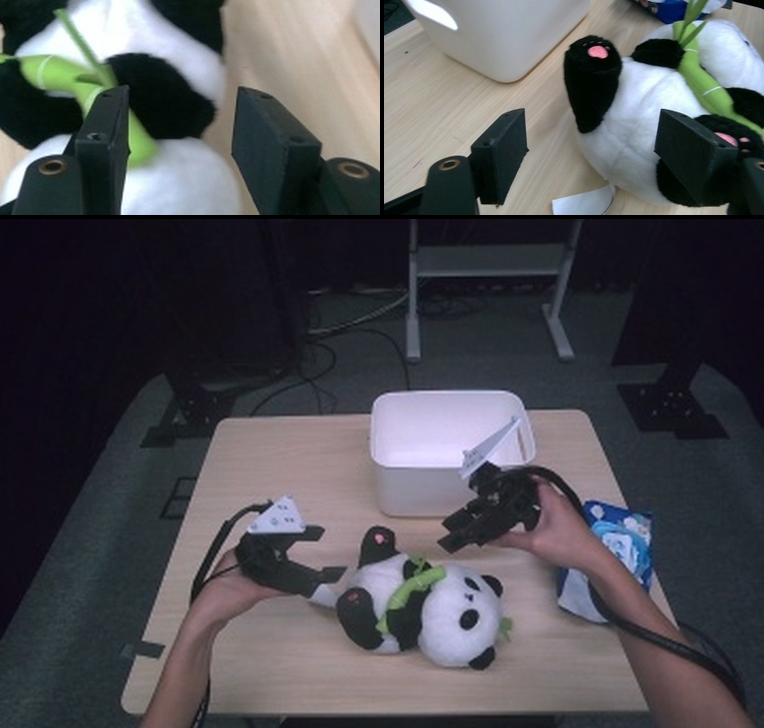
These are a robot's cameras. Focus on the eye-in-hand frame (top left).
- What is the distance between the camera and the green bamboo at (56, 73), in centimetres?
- Around 17.0 centimetres.
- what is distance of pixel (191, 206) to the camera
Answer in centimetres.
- Around 15.6 centimetres.
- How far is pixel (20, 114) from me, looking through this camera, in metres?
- Around 0.176 metres.
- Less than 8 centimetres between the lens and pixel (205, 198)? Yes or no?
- No.
